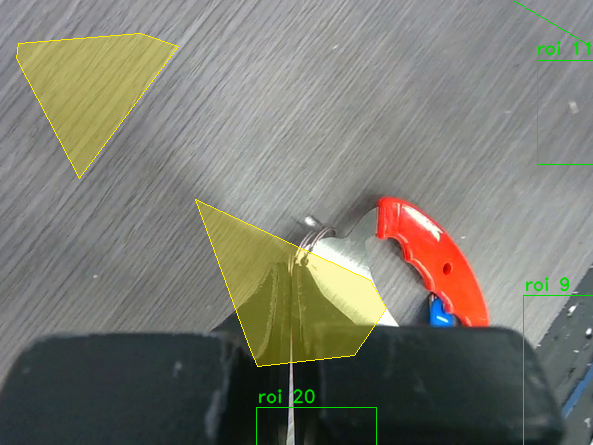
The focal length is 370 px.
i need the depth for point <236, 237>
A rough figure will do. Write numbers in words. one hundred sixty-six millimetres
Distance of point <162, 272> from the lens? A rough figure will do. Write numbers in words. one hundred fifty-eight millimetres
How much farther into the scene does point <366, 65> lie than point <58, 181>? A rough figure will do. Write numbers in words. thirty-four millimetres
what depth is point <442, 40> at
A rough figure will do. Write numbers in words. one hundred eighty-five millimetres
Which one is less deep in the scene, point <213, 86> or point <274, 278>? point <274, 278>
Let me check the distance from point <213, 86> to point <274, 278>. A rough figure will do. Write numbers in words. eighty-seven millimetres
